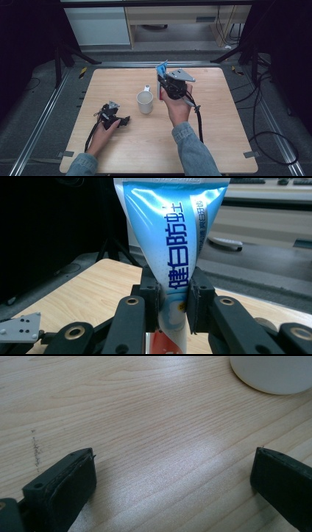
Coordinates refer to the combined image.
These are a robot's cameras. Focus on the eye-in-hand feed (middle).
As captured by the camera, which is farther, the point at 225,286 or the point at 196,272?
the point at 225,286

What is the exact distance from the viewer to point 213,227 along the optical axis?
4.649 ft

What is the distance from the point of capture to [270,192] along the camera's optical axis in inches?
40.20

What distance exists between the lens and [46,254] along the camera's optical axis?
134.5cm

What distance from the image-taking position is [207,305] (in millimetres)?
76

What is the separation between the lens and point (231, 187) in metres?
1.236

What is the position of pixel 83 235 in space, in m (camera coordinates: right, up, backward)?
(-0.730, 0.308, -1.612)

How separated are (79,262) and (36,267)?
1.481 ft

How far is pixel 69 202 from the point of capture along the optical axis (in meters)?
1.362

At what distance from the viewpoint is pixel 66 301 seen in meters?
0.440

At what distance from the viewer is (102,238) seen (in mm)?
1747

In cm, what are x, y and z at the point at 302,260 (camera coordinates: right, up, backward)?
(153.9, 5.6, -166.1)

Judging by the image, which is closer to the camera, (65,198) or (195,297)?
(195,297)

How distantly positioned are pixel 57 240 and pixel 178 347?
1580 millimetres

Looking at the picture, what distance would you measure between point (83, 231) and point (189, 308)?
171.9 centimetres

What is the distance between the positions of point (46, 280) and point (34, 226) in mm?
550

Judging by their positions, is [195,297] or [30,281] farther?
[30,281]

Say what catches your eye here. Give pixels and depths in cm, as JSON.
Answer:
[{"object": "blue-and-white toothpaste tube", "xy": [173, 244], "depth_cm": 7.9}]
